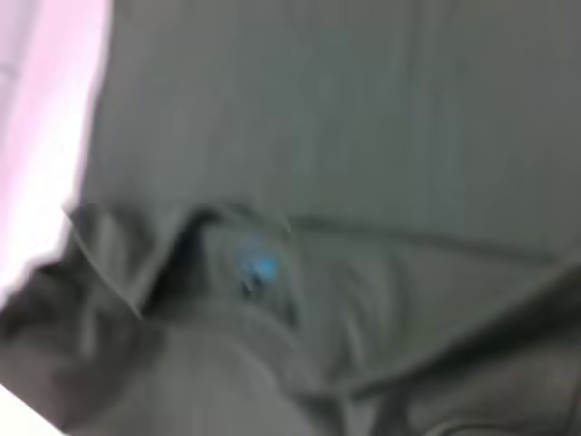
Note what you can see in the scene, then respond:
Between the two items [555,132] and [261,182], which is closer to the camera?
[555,132]

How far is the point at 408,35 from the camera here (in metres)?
0.302

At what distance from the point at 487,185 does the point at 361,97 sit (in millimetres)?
98

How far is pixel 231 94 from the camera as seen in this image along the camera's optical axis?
0.400 meters

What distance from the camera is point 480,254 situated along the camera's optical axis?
248mm

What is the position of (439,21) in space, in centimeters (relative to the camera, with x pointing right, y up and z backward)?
(7.5, 10.4, -29.0)

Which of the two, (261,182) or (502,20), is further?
(261,182)

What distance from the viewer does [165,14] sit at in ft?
1.606

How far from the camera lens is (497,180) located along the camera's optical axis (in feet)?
0.817

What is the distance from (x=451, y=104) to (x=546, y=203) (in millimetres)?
71

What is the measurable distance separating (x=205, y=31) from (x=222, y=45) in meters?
0.031

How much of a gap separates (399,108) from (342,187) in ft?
0.173

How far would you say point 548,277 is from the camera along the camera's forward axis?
22.3 centimetres

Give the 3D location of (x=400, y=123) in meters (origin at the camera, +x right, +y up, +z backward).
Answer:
(0.056, 0.052, -0.294)

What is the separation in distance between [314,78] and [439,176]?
0.383ft

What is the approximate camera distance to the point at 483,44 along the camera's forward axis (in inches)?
10.58

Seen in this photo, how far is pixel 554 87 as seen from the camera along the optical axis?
0.785ft

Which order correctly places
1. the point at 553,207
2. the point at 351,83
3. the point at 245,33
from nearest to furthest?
the point at 553,207 → the point at 351,83 → the point at 245,33

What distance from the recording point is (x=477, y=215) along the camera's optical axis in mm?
251

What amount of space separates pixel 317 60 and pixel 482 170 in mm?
140

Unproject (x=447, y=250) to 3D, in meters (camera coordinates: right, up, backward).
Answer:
(0.071, -0.014, -0.259)

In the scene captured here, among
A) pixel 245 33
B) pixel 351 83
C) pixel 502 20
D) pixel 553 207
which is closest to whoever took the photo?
pixel 553 207

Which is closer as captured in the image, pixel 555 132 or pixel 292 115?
pixel 555 132
